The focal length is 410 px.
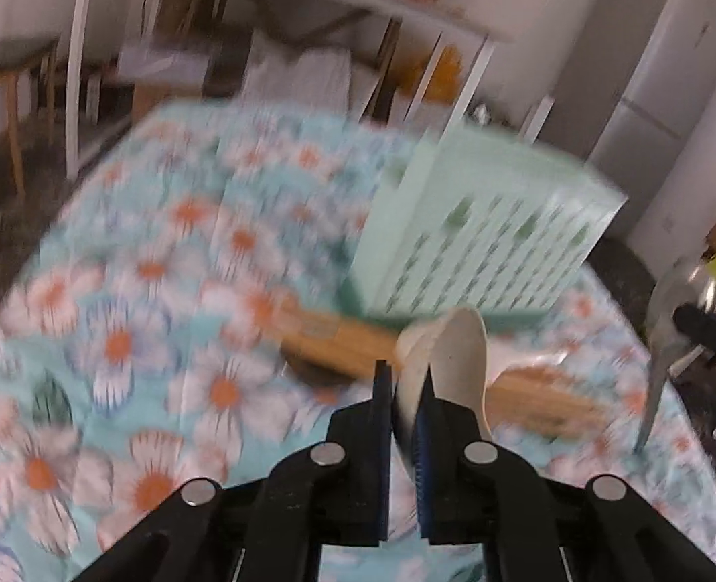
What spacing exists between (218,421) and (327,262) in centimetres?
15.4

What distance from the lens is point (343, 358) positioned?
0.778 ft

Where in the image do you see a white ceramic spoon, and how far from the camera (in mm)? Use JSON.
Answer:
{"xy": [452, 368], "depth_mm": 129}

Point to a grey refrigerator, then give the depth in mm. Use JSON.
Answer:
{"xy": [656, 59], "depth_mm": 1297}

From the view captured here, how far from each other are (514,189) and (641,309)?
5.724 feet

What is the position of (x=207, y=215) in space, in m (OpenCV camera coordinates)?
(-0.111, -0.054, 0.285)

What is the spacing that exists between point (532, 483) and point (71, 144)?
1346 mm

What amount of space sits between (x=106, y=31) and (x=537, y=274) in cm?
219.8

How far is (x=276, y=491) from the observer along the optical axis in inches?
2.72

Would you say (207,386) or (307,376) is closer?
(207,386)

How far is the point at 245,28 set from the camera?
1575mm

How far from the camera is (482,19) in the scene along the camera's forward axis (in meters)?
1.70

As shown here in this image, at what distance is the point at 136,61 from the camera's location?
91.2 centimetres

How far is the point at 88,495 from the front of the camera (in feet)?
0.44

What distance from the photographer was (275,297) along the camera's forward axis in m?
0.26

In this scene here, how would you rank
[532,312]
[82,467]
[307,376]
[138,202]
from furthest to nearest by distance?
[532,312]
[138,202]
[307,376]
[82,467]

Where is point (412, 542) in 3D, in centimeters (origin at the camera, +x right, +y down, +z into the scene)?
(2.3, 11.9, 16.8)

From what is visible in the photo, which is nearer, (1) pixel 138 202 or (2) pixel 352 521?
(2) pixel 352 521

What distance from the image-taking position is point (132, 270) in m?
0.22
